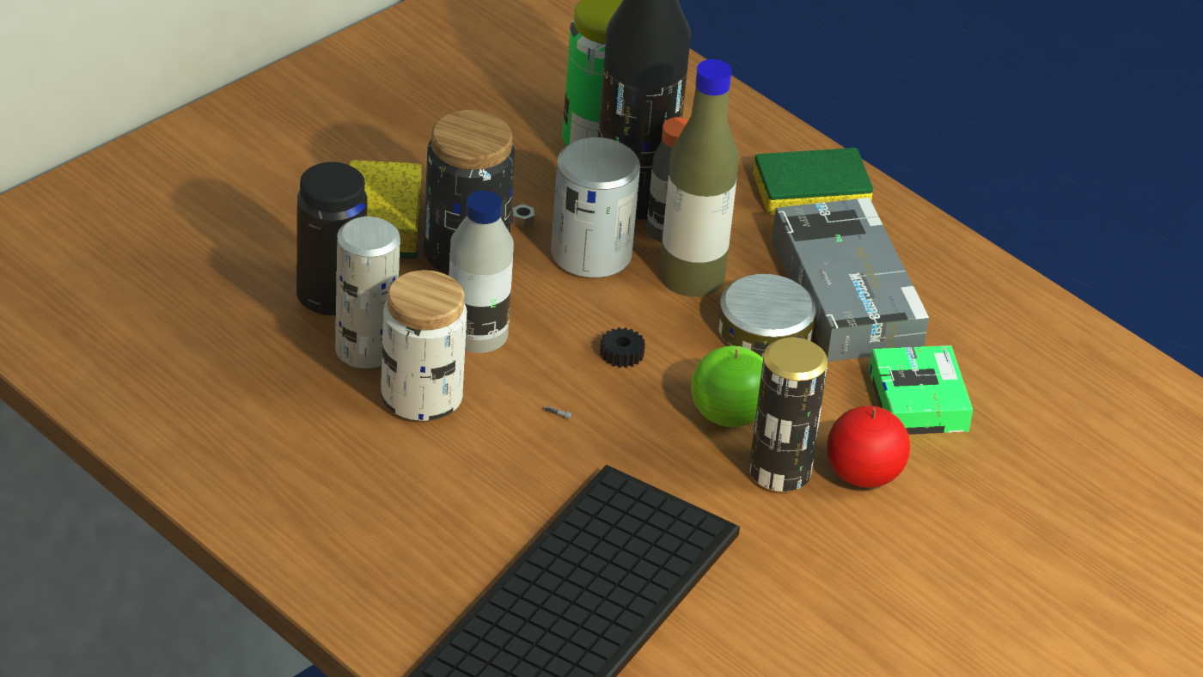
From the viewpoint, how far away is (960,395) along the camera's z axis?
112.63 inches

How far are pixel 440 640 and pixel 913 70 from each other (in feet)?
7.663

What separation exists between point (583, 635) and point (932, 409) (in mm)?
410

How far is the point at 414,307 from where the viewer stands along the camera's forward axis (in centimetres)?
276.2

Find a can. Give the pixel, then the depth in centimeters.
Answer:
(595,207), 293.3 centimeters

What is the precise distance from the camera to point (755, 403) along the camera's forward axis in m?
2.815

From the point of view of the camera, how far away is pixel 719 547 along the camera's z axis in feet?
8.917

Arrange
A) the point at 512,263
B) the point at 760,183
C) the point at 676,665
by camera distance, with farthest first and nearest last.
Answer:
the point at 760,183 > the point at 512,263 > the point at 676,665

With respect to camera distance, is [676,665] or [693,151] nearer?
[676,665]

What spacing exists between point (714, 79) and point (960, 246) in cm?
35.0

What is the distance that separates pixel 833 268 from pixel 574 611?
1.579 ft

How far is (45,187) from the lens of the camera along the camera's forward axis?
119.65 inches

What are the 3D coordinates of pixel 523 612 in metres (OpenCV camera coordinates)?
(-0.062, 0.219, 2.640)

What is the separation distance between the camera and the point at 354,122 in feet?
10.319

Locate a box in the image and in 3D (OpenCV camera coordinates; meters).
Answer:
(850, 277), at (0.222, -0.054, 2.953)

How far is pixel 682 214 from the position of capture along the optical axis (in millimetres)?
2925

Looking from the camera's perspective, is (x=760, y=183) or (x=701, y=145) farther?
(x=760, y=183)

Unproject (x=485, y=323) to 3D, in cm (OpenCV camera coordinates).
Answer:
(-10.1, -1.3, 288.2)

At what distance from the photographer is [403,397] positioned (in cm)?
280.9
